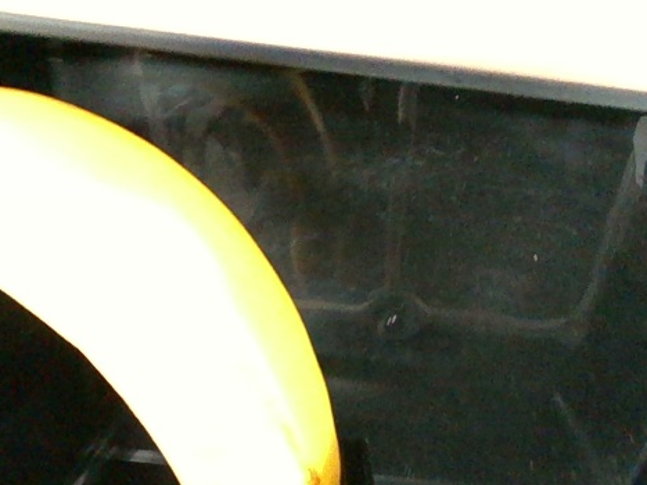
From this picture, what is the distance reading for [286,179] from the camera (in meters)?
0.226

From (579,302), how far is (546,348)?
2.8cm

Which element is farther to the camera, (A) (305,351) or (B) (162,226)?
(A) (305,351)

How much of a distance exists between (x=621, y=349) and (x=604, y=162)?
0.321 feet

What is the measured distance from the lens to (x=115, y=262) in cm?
9.2

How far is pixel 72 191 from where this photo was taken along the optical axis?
0.292 feet

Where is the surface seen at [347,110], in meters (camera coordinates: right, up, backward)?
(0.009, 0.052, -0.214)

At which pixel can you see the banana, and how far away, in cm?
[153, 316], 9.5 cm

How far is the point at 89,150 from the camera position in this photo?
0.093 meters

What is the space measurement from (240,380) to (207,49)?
0.243 feet

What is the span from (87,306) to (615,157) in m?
0.209

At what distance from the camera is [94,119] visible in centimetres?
10.3

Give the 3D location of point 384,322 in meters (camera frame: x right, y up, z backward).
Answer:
(0.029, -0.038, -0.255)

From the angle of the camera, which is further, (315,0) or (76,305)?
(315,0)

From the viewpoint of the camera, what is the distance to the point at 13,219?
90 mm

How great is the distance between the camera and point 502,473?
296mm

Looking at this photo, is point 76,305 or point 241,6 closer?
point 76,305

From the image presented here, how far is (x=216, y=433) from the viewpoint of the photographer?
0.103 m
